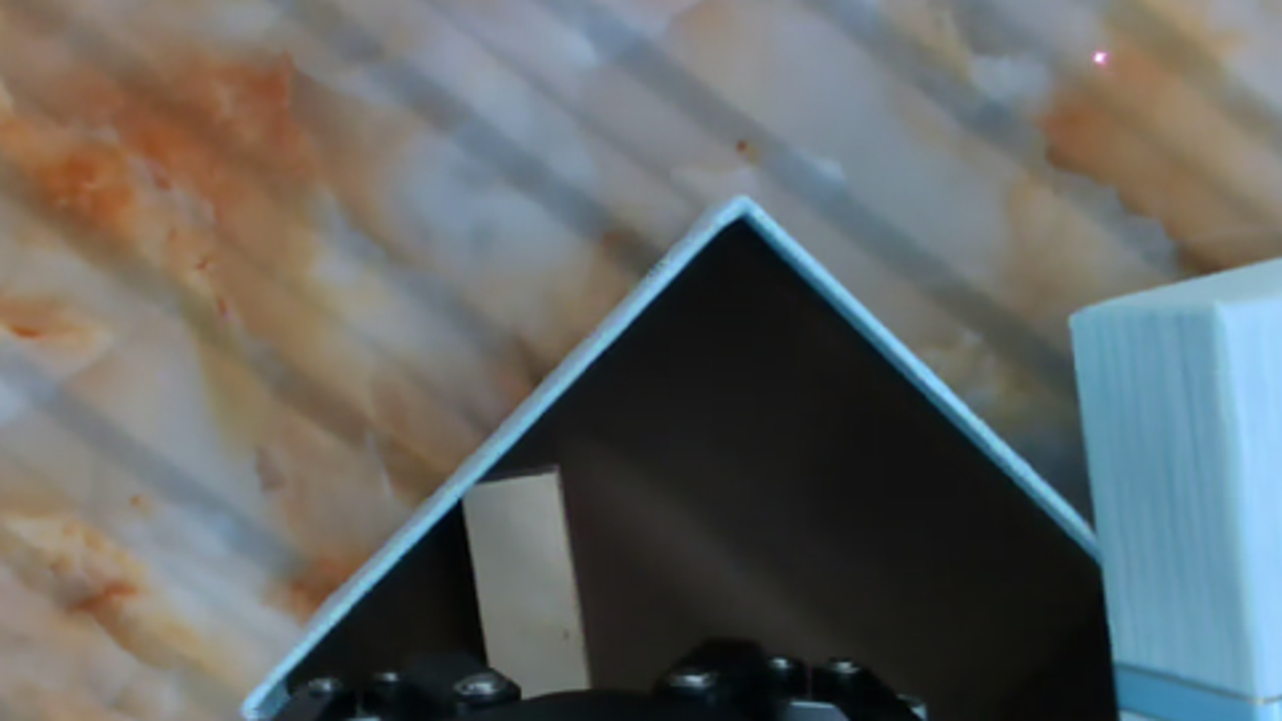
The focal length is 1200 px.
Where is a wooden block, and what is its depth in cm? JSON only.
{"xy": [517, 514], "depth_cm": 29.4}
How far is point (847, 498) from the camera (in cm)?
30.7
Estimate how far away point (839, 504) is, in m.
0.31
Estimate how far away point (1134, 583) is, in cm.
22.7
